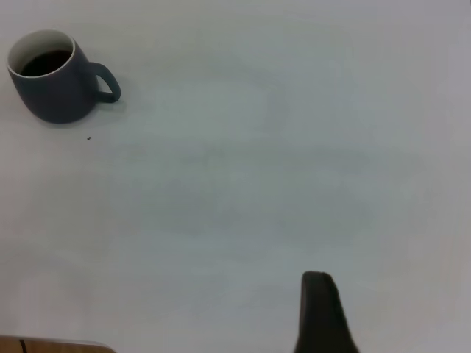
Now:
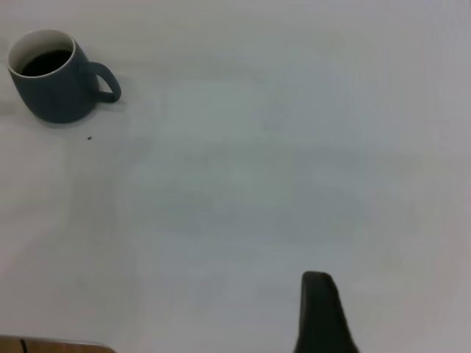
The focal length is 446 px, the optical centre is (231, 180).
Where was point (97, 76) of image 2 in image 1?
[97, 77]
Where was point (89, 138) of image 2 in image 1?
[88, 138]
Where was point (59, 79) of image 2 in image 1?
[58, 79]
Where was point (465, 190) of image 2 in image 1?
[465, 190]
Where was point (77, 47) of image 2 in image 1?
[77, 47]
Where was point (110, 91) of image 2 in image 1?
[110, 91]
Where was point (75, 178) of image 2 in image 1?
[74, 178]
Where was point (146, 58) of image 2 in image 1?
[145, 58]
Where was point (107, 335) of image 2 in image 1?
[106, 335]
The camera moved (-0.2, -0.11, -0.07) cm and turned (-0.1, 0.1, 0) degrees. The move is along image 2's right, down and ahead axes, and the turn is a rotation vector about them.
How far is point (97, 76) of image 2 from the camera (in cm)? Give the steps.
In image 1: (97, 77)
Lens distortion: small
Corrected for the turn = (97, 77) rotated by (0.1, -0.1, 0) degrees = (96, 76)
Parallax in x = 96 - 97 = -1 px, too small to triangulate
Estimated depth ≈ 60.1 cm
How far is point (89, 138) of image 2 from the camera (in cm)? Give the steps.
In image 1: (88, 138)
Lens distortion: small
Corrected for the turn = (88, 138) rotated by (0.1, -0.1, 0) degrees = (87, 137)
Parallax in x = 87 - 89 = -2 px, too small to triangulate
Estimated depth ≈ 56.7 cm
